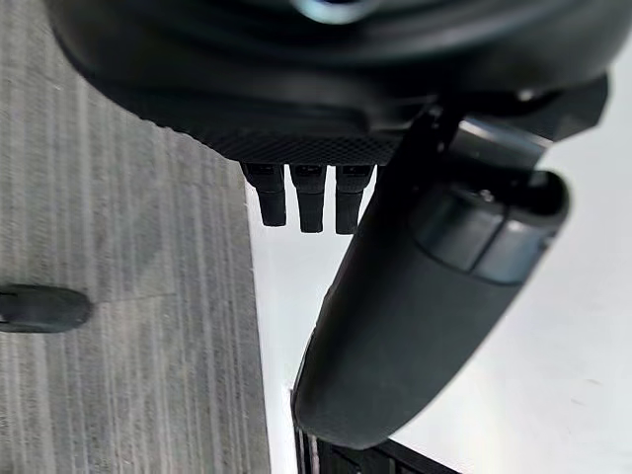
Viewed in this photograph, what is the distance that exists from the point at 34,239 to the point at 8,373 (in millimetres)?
202

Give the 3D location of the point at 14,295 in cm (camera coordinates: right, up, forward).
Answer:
(-46.4, -6.4, 42.3)

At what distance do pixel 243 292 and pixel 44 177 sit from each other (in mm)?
386

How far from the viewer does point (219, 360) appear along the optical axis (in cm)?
59.5

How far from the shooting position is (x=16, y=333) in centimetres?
42.9

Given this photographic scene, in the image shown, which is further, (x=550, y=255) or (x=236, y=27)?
(x=550, y=255)

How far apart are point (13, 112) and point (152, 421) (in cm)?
55.9

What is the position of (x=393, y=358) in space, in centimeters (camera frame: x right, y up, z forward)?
(1.2, -2.0, 5.7)

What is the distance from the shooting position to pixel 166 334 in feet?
1.79

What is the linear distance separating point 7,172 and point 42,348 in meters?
0.28

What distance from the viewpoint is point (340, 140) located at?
0.07 meters

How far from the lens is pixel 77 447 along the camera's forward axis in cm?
44.9

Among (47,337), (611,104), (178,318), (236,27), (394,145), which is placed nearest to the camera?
(236,27)

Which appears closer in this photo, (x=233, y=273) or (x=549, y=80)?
(x=549, y=80)

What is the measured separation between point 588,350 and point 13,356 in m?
0.68

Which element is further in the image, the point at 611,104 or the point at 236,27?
the point at 611,104

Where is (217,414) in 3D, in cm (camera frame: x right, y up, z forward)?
(-22.2, -31.9, 58.0)

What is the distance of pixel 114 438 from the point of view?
47.8 centimetres

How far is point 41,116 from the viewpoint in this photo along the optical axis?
478 mm

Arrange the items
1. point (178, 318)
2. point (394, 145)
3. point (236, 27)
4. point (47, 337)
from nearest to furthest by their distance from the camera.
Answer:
point (236, 27) → point (394, 145) → point (47, 337) → point (178, 318)

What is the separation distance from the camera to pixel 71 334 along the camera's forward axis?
0.47 meters

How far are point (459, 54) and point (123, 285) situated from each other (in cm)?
61.8

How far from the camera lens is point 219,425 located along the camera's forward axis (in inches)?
22.77
